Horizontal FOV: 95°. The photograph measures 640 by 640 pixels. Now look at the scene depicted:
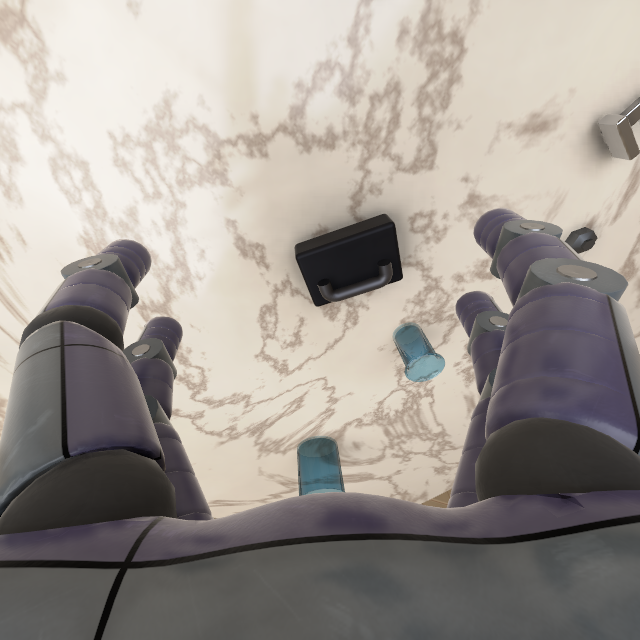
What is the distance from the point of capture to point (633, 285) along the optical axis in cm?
34.8

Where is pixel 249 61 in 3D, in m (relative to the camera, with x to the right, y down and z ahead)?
(-0.047, -0.171, 0.192)

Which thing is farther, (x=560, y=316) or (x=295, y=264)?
(x=295, y=264)

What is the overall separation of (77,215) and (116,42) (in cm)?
12.7

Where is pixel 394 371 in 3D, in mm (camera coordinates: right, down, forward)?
(102, 71, 398)

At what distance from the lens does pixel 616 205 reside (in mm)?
282

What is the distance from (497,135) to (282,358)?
30.1 centimetres

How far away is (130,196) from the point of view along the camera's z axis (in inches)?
9.16

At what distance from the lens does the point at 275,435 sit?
18.22 inches

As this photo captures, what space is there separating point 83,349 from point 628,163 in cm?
40.9

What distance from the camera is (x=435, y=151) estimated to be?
23.6 centimetres

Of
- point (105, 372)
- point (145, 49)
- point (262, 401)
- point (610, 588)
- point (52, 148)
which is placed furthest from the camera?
point (262, 401)

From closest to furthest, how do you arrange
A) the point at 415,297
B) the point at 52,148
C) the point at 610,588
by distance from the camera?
the point at 610,588 < the point at 52,148 < the point at 415,297

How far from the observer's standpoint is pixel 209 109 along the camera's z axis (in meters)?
0.205

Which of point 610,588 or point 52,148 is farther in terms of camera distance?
point 52,148

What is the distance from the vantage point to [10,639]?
24 millimetres

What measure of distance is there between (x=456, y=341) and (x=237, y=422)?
32.9 cm

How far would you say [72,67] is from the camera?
184 mm

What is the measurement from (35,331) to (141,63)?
208 millimetres

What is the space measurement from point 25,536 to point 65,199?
0.285 metres

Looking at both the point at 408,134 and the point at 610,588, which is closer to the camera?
the point at 610,588

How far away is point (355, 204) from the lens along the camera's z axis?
25.5cm

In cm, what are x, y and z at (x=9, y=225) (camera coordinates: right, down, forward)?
(-25.3, -7.7, 23.6)
